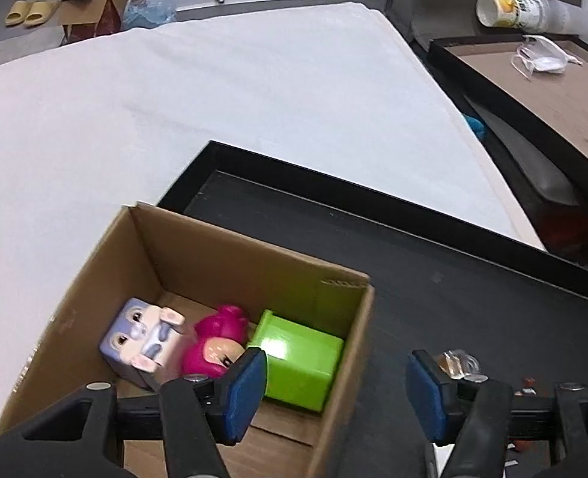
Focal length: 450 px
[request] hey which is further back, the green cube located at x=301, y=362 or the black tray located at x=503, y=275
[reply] the black tray
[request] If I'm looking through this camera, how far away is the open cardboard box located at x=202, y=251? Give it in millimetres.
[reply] 267mm
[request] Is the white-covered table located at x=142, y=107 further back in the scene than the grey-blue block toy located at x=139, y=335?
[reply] yes
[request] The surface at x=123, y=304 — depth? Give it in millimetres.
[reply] 276mm
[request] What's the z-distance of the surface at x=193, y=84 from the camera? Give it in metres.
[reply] 0.507m
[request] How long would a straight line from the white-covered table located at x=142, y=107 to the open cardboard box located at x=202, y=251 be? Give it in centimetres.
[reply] 29.4cm
